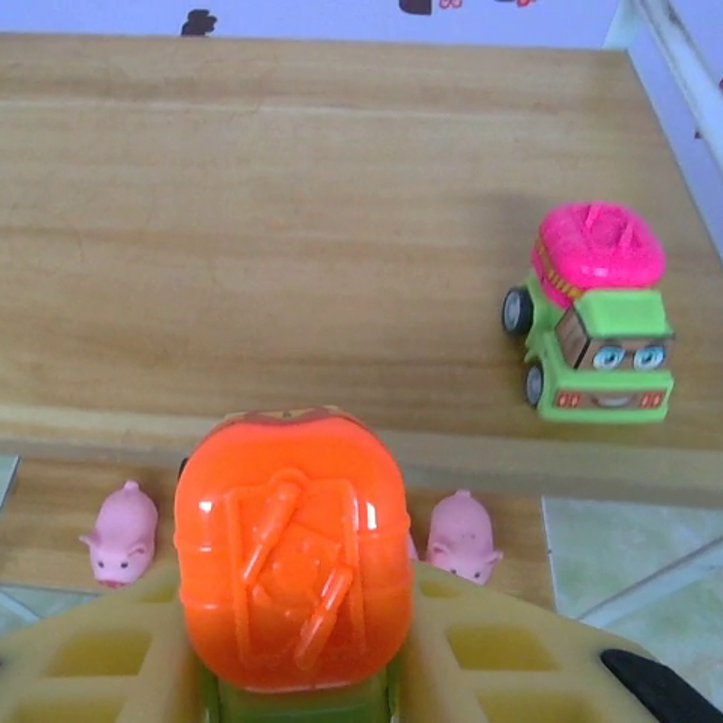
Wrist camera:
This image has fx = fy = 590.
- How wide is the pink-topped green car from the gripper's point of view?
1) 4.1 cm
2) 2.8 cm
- 1
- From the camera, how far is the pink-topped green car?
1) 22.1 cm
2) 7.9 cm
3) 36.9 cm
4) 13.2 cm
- 4
